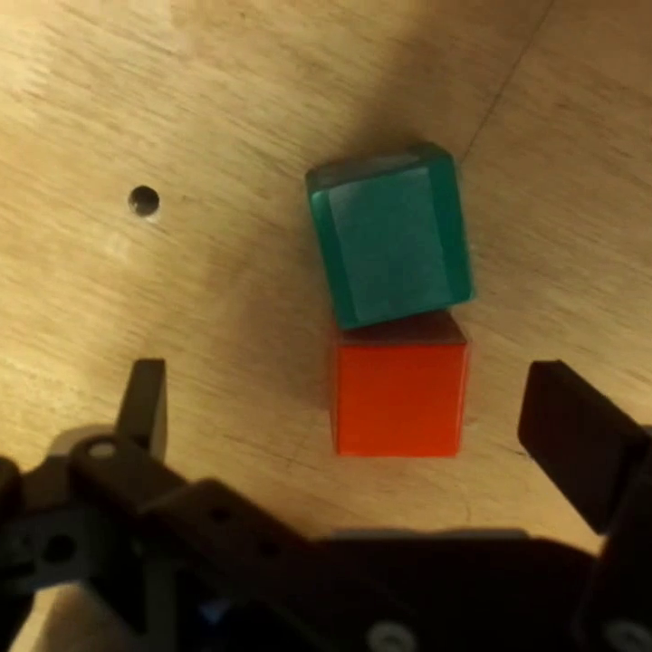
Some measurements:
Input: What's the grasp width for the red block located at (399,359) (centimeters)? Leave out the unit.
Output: 3.7
